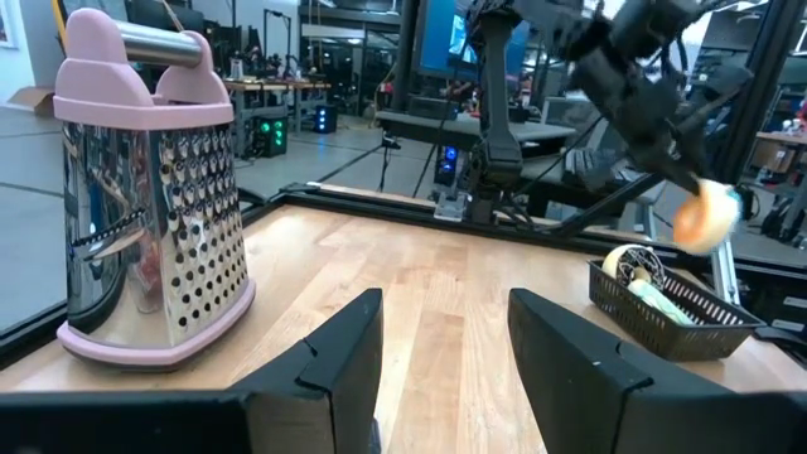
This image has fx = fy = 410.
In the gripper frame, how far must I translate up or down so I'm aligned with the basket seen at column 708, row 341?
Down by 19.3 centimeters.
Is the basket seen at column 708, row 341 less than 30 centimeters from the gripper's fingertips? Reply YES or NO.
NO.
